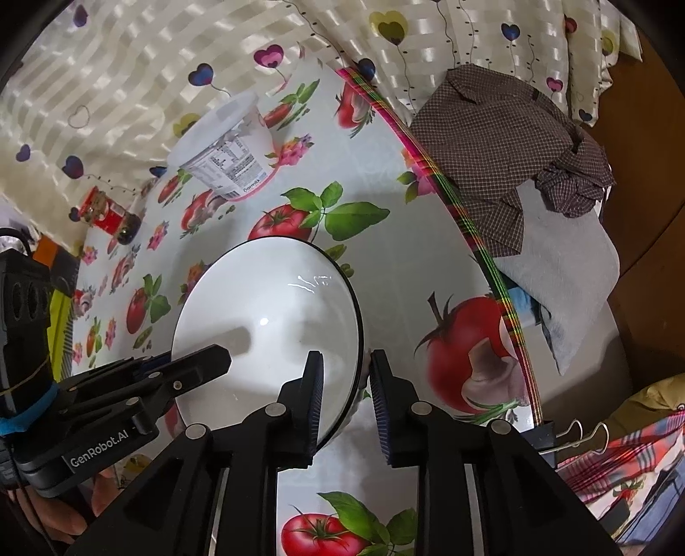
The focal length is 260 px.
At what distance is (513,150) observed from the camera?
0.307m

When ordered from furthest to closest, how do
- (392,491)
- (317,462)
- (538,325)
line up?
1. (538,325)
2. (317,462)
3. (392,491)

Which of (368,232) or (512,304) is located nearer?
(512,304)

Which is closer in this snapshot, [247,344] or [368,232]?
[247,344]

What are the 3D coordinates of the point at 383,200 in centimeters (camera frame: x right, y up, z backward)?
(3.2, 6.8, -18.9)

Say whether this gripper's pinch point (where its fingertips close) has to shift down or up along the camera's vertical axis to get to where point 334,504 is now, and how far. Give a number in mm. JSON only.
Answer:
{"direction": "down", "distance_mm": 97}

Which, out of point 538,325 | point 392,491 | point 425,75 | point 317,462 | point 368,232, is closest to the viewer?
point 392,491

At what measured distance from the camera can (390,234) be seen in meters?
0.178

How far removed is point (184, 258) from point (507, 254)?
0.469 metres

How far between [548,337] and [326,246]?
1.330 feet

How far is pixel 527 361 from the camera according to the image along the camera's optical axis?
11.8 centimetres

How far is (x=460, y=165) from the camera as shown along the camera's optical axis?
36.0 centimetres

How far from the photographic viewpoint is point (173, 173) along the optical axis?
422 mm

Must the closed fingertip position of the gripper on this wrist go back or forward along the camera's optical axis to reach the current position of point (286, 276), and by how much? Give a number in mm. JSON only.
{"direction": "forward", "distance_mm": 20}

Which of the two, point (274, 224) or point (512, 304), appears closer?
point (512, 304)

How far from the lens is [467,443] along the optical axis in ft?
0.201

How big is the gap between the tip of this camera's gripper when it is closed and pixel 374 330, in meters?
0.038

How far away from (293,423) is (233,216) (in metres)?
0.247

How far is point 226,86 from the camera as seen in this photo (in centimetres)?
33.3

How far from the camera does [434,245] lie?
0.522 feet

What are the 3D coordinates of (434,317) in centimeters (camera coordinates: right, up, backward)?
(5.5, -1.6, -14.8)

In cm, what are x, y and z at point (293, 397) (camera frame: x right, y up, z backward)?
(-1.7, -3.7, -8.6)

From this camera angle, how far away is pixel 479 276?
0.139 meters

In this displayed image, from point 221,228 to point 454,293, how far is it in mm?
238

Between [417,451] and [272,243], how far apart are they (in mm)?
119

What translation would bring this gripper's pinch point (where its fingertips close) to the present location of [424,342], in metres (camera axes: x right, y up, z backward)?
(0.046, 0.006, -0.016)
